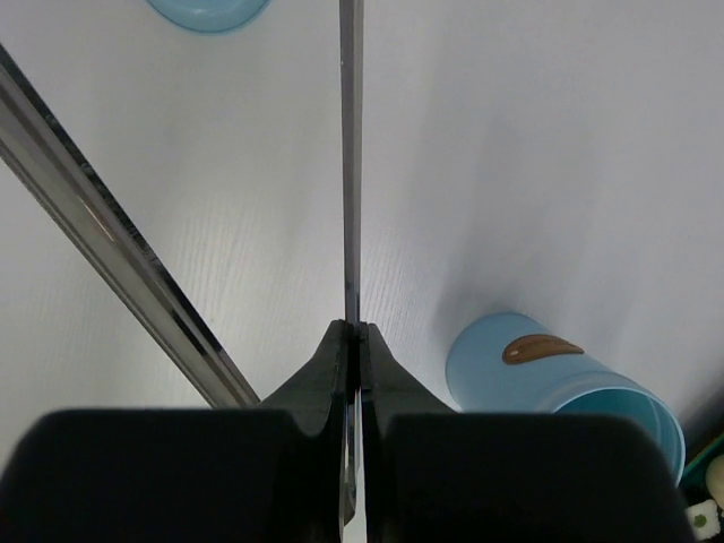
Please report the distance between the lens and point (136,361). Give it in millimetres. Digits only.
379
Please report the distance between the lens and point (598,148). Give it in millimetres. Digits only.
384
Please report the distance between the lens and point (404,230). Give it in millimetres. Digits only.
380
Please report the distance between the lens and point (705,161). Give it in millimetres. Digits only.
394
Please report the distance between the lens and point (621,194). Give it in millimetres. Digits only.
393
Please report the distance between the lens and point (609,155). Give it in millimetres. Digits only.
385
